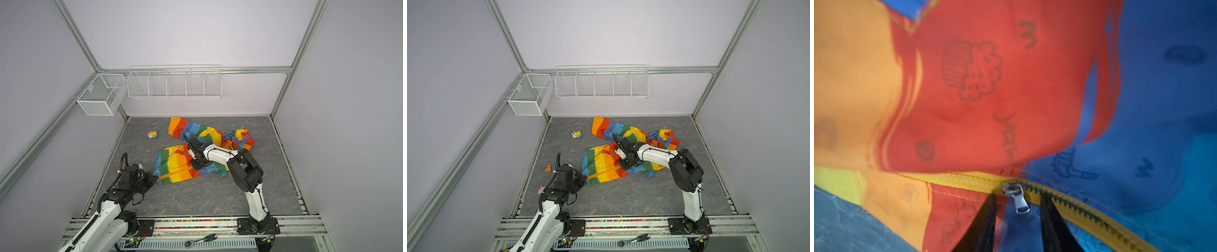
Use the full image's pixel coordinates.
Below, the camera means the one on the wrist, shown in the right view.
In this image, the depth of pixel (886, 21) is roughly 72 mm.
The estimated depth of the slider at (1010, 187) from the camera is 88 mm.
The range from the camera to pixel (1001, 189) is 91 mm.
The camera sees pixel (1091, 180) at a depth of 83 mm.
